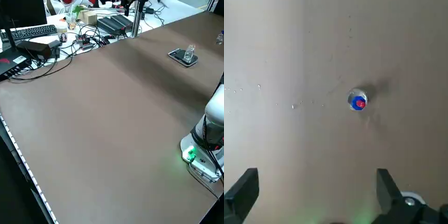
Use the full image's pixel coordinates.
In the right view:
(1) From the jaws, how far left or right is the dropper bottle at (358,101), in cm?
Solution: 7.6 cm right.
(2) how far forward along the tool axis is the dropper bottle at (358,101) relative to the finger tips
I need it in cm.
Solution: 34.3 cm.
